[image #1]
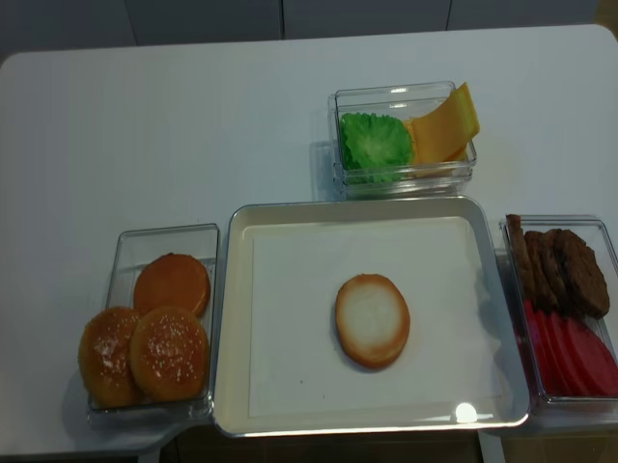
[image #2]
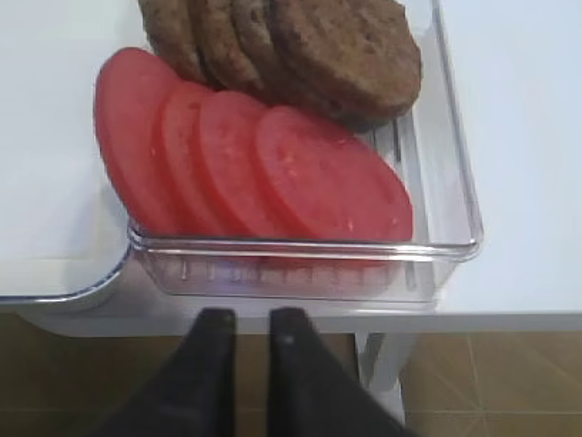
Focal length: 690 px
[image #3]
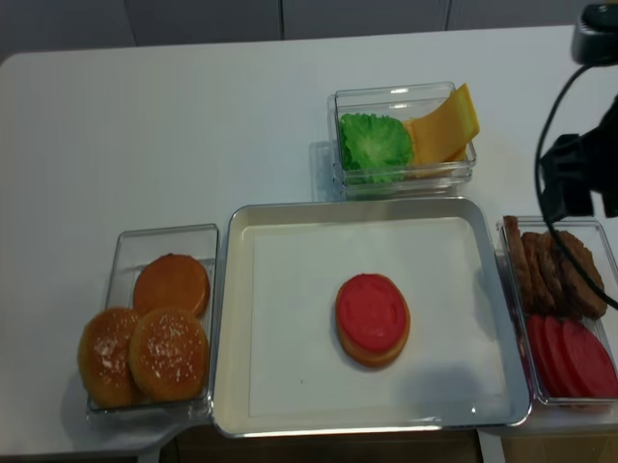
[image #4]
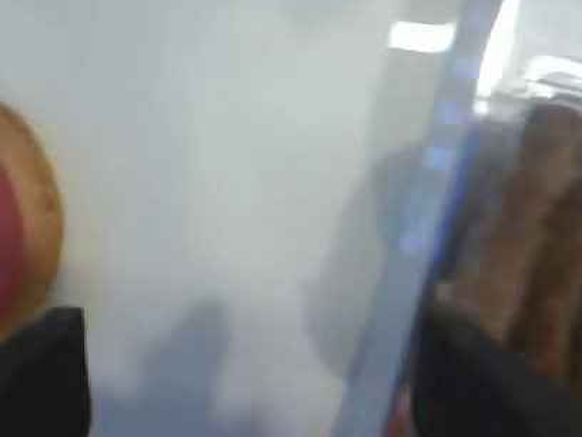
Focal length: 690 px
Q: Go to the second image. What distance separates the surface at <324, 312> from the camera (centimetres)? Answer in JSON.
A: {"value_cm": 29.7}
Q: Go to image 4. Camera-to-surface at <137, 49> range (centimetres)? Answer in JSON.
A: {"value_cm": 23.7}
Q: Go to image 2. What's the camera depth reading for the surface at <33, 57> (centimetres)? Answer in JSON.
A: {"value_cm": 37.5}
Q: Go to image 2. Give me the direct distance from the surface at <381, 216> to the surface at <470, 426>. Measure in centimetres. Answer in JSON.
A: {"value_cm": 89.5}
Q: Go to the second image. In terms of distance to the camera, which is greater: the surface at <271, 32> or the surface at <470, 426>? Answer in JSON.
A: {"value": "surface at <470, 426>"}
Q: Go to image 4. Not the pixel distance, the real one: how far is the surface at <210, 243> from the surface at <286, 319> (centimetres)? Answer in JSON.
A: {"value_cm": 3.8}
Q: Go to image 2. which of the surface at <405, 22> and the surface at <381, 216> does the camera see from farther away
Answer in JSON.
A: {"value": "surface at <405, 22>"}
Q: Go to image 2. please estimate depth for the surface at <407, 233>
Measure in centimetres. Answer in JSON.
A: {"value_cm": 30.3}
